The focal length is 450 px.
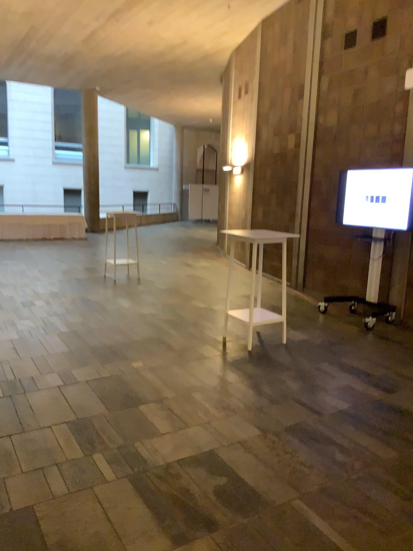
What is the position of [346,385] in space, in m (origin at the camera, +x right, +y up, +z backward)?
(1.16, -0.96, -3.75)

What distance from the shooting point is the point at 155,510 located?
225 cm

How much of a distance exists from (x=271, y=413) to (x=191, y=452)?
0.76m

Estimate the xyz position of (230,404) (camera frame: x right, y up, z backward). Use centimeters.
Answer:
(18, -101, -338)

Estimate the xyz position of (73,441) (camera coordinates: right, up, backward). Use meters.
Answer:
(-0.82, -1.07, -2.82)

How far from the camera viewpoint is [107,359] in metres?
4.16

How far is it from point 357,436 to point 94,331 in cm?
294

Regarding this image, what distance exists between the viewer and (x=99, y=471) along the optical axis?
2.54 m

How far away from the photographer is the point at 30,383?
3.60 metres

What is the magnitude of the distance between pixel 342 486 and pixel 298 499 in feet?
0.91

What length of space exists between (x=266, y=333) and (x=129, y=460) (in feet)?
8.11

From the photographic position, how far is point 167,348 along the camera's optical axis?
4.49 m

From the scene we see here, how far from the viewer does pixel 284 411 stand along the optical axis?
3297mm

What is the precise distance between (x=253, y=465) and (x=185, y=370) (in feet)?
4.77

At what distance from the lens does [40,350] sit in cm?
428

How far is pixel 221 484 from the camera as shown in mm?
2461

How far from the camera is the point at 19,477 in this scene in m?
2.47
